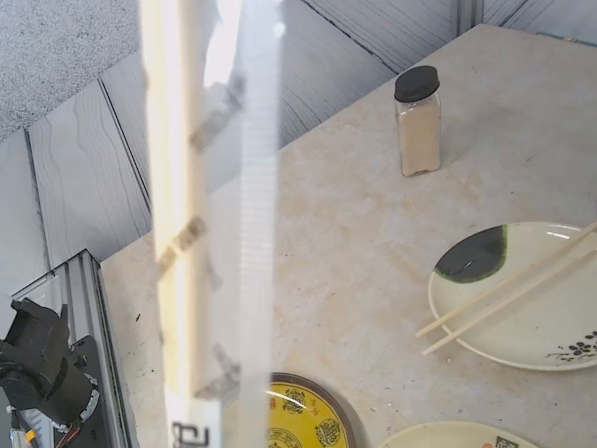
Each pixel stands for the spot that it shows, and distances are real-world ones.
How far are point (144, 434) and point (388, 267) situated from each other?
31.2 centimetres

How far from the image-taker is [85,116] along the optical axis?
1.865 ft

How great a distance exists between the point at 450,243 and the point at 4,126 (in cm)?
57.6

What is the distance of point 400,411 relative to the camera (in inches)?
14.49

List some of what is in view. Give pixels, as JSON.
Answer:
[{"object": "pale disposable chopsticks", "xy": [178, 164]}]

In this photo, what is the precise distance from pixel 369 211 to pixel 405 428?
0.256 m

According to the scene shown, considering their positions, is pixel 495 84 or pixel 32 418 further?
pixel 495 84

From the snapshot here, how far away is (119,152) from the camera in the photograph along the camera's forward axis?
61.5 centimetres

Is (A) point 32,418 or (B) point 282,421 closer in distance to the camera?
(B) point 282,421

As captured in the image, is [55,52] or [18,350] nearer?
[18,350]

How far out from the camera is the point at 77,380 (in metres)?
0.399

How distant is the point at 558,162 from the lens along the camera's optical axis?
532mm

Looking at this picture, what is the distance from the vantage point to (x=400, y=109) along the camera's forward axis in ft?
1.707

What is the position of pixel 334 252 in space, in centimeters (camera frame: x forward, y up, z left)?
(51.4, -3.5, -3.7)

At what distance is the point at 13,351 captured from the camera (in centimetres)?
32.1

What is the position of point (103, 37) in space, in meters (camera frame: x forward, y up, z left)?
(0.542, 0.230, 0.259)

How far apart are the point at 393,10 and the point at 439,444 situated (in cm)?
61.2

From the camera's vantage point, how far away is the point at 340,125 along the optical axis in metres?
0.695
